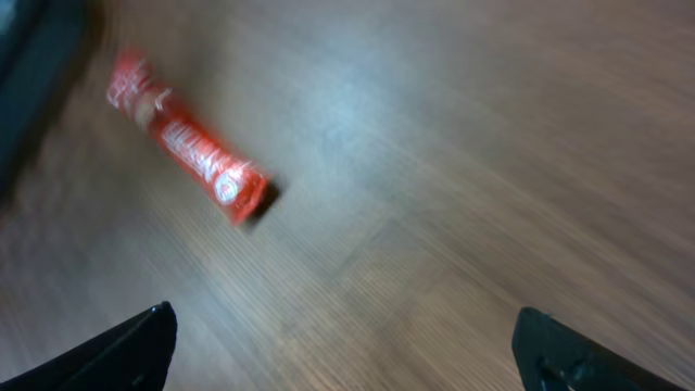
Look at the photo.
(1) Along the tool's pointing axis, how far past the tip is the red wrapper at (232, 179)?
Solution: The red wrapper at (232, 179): 11.1 centimetres.
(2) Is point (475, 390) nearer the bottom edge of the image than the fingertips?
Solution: Yes.
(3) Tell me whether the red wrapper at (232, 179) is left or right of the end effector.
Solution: Left, as far as I can tell.
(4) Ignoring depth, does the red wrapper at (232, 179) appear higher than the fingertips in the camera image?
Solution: Yes.
